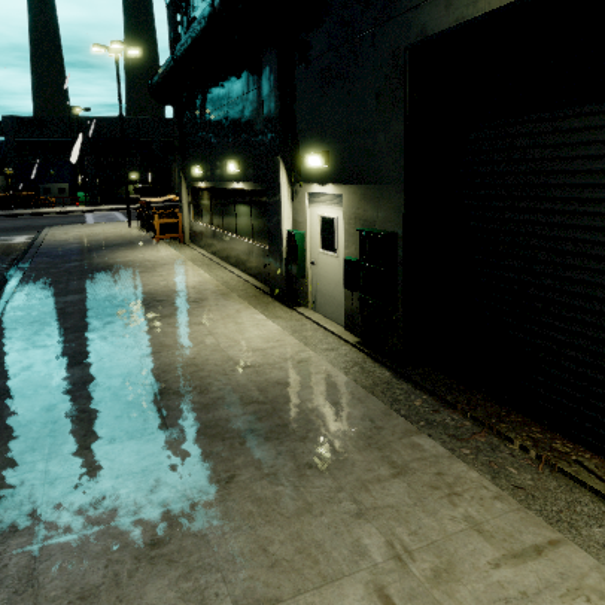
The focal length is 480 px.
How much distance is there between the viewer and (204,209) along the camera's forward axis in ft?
58.7

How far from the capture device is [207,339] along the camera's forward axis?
8.39 metres

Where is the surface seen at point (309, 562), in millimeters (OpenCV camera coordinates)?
(28, 1860, 3780)

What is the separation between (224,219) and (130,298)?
18.0 ft

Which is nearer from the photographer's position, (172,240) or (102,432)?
(102,432)

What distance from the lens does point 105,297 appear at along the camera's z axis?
11.3 meters

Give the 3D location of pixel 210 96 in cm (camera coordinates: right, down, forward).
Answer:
(-306, -688, 1486)

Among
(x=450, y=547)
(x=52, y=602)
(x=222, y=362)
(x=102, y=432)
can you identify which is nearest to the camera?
(x=52, y=602)

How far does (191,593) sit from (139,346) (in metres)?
5.14

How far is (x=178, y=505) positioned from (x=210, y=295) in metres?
7.26

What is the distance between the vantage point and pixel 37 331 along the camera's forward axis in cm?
891

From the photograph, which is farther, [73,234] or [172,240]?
[73,234]

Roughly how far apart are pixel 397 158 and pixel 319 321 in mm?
3805

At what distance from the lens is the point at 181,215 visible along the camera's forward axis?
2048 centimetres

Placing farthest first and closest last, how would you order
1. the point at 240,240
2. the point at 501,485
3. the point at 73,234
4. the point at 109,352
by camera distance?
1. the point at 73,234
2. the point at 240,240
3. the point at 109,352
4. the point at 501,485

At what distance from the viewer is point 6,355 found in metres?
7.77

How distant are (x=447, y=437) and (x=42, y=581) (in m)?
4.06

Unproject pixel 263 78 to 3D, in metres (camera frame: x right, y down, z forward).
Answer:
(-0.92, -5.13, 10.22)

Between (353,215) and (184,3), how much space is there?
14.1 meters

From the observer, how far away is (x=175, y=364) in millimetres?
7327

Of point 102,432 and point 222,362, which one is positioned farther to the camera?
point 222,362

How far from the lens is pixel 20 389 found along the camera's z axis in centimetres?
654

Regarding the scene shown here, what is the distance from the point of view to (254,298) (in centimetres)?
1148
